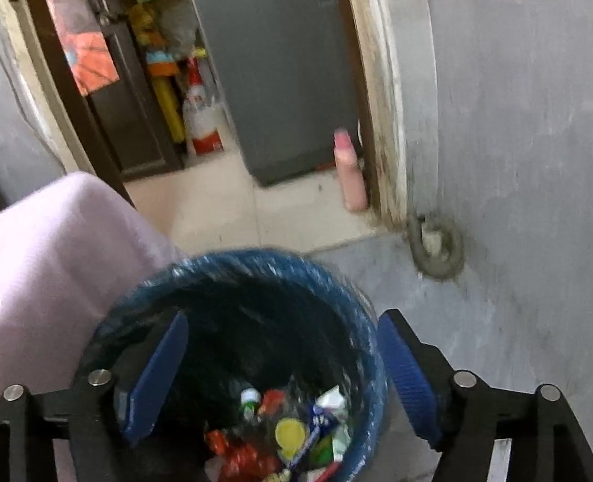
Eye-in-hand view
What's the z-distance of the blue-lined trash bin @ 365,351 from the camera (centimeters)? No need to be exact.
The camera is 21 centimeters from the blue-lined trash bin @ 365,351.
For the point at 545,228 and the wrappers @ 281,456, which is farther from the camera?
I think the point at 545,228.
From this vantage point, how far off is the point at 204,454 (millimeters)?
Roughly 329 millimeters from the viewpoint.
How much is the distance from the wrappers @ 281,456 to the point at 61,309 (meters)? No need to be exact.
0.29 meters or so.
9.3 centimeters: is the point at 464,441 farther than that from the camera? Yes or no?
no
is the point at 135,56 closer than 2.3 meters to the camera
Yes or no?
yes
